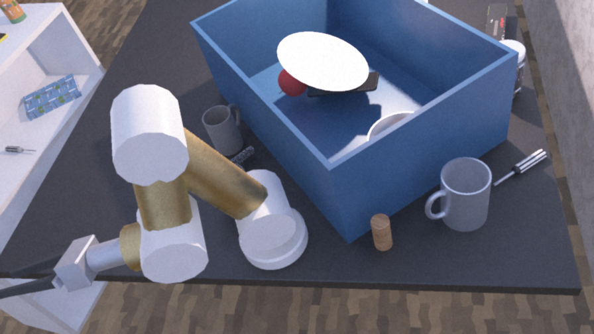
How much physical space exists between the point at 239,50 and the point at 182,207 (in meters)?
0.633

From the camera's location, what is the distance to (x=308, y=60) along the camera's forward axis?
3.797 feet

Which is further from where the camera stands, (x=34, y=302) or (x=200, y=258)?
(x=34, y=302)

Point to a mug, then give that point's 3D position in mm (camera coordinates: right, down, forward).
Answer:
[462,205], at (282, 65, 851)

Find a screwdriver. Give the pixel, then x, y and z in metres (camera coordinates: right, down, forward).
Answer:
(524, 164), at (0.436, -0.004, 0.956)

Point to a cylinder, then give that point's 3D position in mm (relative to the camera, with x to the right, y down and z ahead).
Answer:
(381, 232), at (148, 114, 873)

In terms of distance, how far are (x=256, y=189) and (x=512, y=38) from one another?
78.8 cm

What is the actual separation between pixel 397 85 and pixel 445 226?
0.408m

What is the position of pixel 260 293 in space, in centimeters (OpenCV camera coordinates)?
(-12.4, 43.6, 171.5)

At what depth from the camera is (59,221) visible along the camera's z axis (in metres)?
1.153

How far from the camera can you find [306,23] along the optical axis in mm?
1333

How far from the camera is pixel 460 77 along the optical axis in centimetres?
103.5

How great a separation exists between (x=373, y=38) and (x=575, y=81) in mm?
786

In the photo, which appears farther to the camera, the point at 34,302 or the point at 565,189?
the point at 565,189

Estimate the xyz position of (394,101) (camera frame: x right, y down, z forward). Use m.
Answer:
(0.227, -0.154, 1.165)

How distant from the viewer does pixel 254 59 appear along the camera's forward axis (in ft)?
4.309

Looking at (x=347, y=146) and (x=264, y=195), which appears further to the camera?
(x=347, y=146)

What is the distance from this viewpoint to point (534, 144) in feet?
3.291

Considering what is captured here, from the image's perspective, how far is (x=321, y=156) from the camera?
807mm

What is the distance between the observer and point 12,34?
1.501 meters
